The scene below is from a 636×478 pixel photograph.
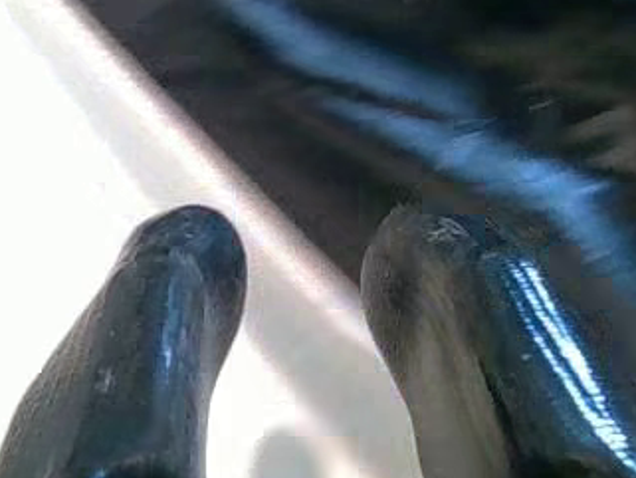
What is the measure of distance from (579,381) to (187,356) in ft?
0.105

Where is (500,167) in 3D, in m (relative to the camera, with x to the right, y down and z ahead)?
(0.039, -0.016, 0.176)

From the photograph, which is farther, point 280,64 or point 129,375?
point 280,64

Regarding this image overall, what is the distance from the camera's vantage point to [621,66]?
18.2cm

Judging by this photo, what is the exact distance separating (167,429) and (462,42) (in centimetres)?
15.5

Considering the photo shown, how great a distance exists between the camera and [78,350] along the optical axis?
2.72 inches

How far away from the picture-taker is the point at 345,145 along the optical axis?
189 millimetres

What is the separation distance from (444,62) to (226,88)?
5.6cm

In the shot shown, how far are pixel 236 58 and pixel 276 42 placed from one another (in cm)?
1.2

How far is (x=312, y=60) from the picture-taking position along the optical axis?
0.680 feet

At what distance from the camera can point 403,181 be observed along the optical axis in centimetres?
17.9

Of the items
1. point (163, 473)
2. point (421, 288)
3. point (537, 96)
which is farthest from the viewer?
point (537, 96)

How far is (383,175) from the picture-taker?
0.181m

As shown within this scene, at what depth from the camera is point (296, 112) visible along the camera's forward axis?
19.9 centimetres

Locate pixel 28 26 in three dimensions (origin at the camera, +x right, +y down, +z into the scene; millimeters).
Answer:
(-84, -62, 222)

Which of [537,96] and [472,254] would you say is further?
[537,96]

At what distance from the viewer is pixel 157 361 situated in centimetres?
6.8

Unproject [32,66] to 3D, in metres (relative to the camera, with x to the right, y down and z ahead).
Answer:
(-0.079, -0.048, 0.215)

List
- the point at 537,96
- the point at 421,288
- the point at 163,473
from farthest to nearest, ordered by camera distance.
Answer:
the point at 537,96 > the point at 421,288 > the point at 163,473

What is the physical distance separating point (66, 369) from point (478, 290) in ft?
0.120

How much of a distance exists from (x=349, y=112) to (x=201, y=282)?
0.121m

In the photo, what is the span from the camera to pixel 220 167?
19.3 cm

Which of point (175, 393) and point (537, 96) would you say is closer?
point (175, 393)
